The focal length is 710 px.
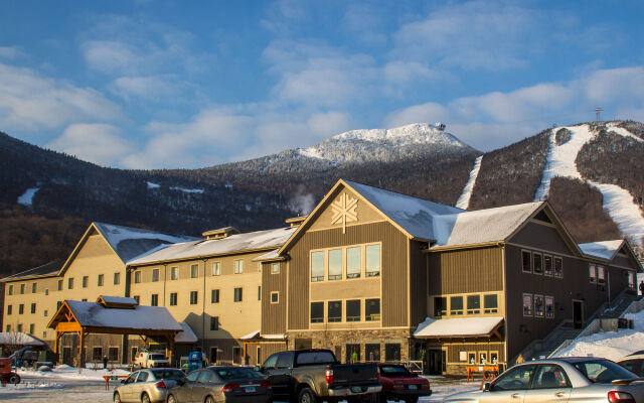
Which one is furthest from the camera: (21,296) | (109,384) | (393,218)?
(21,296)

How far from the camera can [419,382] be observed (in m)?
24.4

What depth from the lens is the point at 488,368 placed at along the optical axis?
119 feet

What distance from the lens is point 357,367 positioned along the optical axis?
20812 millimetres

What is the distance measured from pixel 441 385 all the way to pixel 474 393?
64.8 feet

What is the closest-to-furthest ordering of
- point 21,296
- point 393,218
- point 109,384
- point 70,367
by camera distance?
1. point 109,384
2. point 393,218
3. point 70,367
4. point 21,296

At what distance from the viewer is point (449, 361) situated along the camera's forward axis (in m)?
41.4

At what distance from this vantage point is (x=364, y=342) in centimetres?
4462

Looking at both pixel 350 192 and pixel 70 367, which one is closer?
pixel 350 192

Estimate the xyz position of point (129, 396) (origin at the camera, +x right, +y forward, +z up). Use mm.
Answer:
(-6858, 25234, -6930)

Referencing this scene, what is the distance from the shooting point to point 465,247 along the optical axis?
42219mm

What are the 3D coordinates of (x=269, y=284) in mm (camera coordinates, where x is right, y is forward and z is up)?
(-3851, 51688, -6052)

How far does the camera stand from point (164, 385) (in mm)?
24109

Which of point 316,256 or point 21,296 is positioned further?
point 21,296

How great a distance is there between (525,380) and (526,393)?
317 mm

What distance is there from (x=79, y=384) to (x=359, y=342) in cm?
1680

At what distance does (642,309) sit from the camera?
48.6 meters

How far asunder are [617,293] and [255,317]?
89.9 feet

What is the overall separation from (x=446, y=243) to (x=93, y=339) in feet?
126

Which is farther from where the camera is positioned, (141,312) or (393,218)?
(141,312)

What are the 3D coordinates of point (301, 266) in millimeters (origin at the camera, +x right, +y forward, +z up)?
(-1432, 49219, -4505)

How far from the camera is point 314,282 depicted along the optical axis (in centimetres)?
4831

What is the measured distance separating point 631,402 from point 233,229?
196ft
